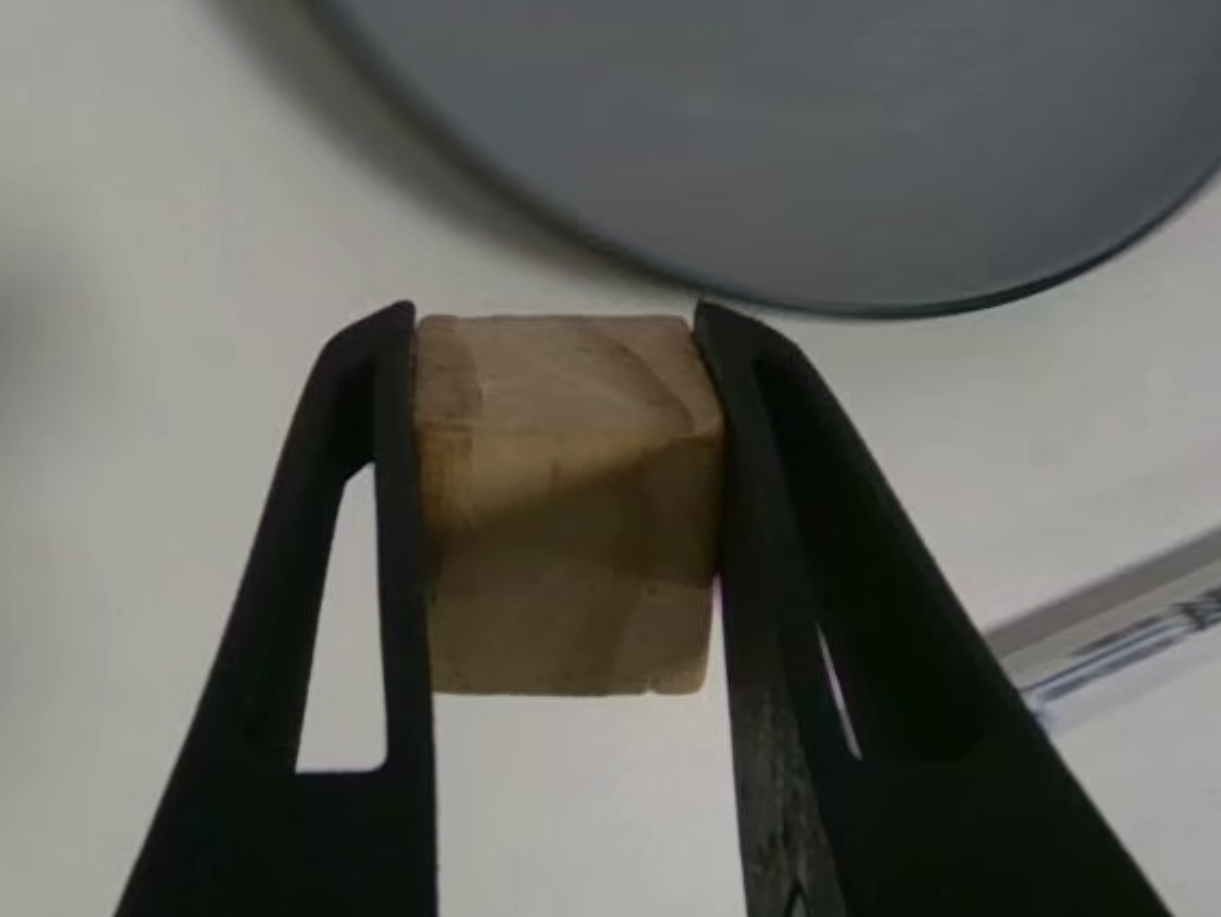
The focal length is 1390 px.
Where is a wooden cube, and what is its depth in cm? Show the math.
Location: (532, 540)
Edges: (568, 318), (568, 695)
Size in pixels = 695 - 318 = 377 px
Real size ≈ 3.3 cm
Depth = focal length * real size / size in pixels = 1390 * 3.3 / 377 = 12.2 cm
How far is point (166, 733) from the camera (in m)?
0.224
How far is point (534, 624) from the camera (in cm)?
11.4
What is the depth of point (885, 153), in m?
0.253
